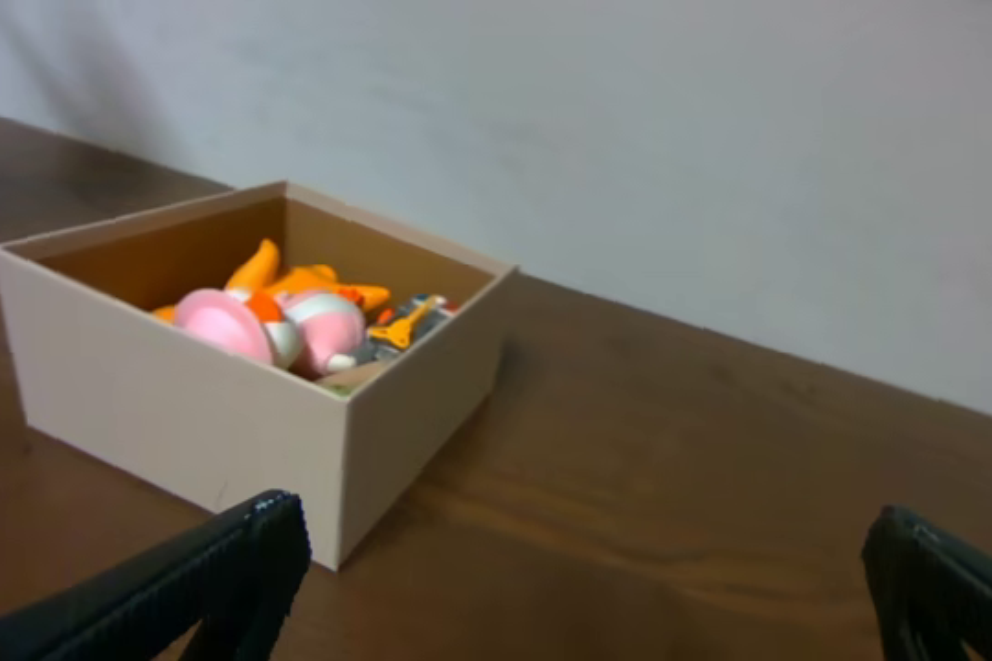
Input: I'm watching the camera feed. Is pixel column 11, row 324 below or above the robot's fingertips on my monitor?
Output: Pixel column 11, row 324 appears above the robot's fingertips in the image.
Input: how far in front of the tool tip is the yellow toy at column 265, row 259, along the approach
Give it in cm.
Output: About 26.7 centimeters, forward only.
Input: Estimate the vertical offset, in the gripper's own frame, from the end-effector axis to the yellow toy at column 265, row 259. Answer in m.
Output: Shift 0.039 meters down.
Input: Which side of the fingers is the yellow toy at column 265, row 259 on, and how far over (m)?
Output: About 0.191 meters to the left, I think.
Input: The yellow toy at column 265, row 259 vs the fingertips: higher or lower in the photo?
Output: In the photo, the yellow toy at column 265, row 259 appears higher than the fingertips.
